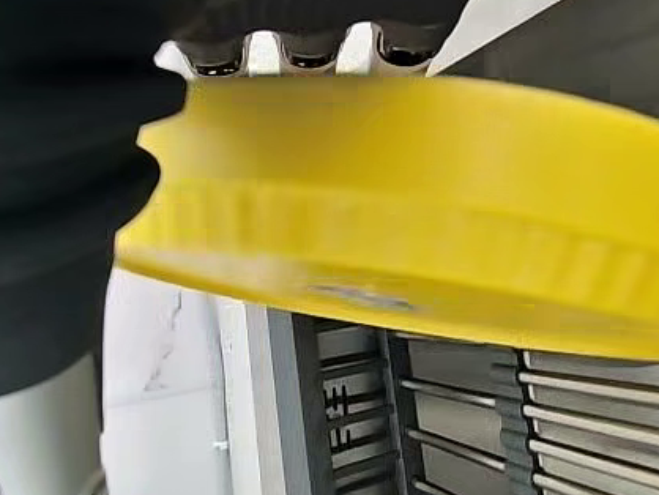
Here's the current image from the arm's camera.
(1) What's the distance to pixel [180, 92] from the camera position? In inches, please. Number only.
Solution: 2.6
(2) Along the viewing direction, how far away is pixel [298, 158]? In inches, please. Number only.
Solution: 3.9
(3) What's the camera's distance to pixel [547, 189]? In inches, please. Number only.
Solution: 3.8
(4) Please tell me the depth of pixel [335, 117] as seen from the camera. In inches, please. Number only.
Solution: 4.0
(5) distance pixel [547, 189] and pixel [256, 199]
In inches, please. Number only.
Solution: 2.2
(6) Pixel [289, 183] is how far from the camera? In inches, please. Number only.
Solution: 3.9
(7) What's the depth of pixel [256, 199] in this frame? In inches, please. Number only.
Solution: 4.0
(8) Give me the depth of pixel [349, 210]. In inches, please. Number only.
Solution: 3.9
